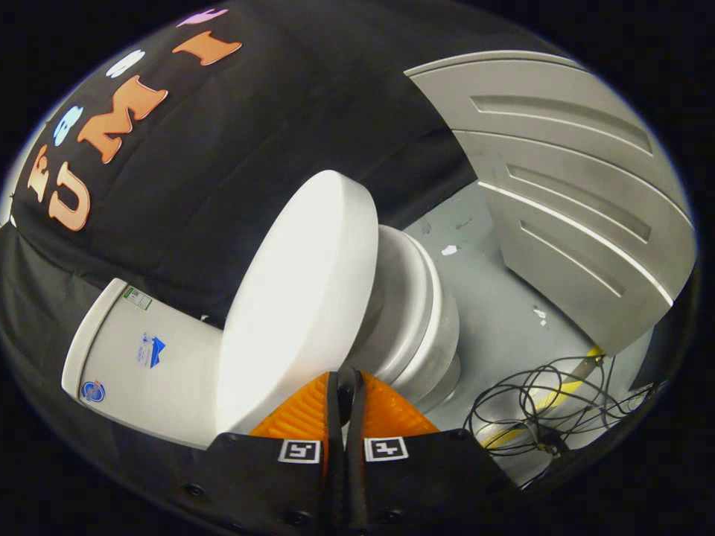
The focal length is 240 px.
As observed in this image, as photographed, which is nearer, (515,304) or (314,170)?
(515,304)

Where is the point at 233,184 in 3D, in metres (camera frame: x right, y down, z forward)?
(-0.456, -0.362, 0.779)

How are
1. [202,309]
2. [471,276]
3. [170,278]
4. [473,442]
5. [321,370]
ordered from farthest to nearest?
[202,309] → [170,278] → [471,276] → [321,370] → [473,442]

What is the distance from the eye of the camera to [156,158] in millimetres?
582

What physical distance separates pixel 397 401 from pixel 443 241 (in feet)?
2.46

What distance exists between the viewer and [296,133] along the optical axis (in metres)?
0.74

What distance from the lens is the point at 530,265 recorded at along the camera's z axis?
42.6cm

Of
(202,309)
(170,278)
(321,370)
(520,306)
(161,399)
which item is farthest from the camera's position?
(202,309)

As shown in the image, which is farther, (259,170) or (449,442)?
(259,170)

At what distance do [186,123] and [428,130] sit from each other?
0.97 meters

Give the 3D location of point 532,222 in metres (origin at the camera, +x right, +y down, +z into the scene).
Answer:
(0.290, -0.090, 0.321)

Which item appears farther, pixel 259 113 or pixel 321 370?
pixel 259 113

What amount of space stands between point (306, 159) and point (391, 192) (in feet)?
1.30

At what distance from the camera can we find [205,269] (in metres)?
0.95

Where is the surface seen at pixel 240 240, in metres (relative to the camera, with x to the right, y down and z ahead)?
(-0.480, -0.134, 0.925)

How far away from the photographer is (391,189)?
1001 mm

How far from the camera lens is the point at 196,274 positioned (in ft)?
3.10

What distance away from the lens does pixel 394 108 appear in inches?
30.60

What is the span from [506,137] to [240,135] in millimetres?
828

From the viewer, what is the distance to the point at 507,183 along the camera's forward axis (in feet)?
1.04

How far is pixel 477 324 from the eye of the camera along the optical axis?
54.0 cm

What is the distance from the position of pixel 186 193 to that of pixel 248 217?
0.28 m

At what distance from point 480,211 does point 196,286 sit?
125.8cm
